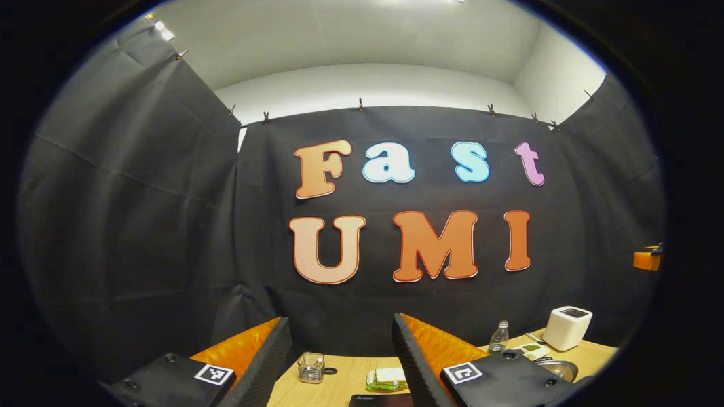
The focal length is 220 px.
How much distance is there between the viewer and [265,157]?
1001 millimetres

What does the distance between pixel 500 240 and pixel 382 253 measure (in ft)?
1.733

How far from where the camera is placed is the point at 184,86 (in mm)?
484

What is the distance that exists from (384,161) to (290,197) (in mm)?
455

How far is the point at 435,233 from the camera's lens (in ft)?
2.704

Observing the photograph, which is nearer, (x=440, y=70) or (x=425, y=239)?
(x=425, y=239)

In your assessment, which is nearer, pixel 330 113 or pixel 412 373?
pixel 412 373

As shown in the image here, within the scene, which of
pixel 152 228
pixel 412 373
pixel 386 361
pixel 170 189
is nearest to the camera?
pixel 412 373

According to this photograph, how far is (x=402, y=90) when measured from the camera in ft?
5.132

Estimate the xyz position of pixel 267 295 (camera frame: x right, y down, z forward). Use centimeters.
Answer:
(-41.1, 45.8, 81.1)

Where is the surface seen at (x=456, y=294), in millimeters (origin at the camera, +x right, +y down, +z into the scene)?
(391, 398, 743)

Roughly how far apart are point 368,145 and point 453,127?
47.0cm

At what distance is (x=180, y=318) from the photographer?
0.411 m

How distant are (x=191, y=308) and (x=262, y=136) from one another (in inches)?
38.65

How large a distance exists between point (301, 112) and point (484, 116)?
3.467 feet

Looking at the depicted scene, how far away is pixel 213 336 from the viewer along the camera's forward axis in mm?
522

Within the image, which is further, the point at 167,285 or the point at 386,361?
the point at 386,361

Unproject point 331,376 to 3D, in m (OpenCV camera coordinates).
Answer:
(-0.080, 0.639, 0.489)

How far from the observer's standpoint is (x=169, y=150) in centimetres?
48.0

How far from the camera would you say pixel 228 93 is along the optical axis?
1.730 m

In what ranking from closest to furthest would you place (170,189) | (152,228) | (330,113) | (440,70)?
1. (152,228)
2. (170,189)
3. (330,113)
4. (440,70)

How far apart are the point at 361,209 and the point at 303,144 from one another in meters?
0.481

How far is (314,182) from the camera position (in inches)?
37.05
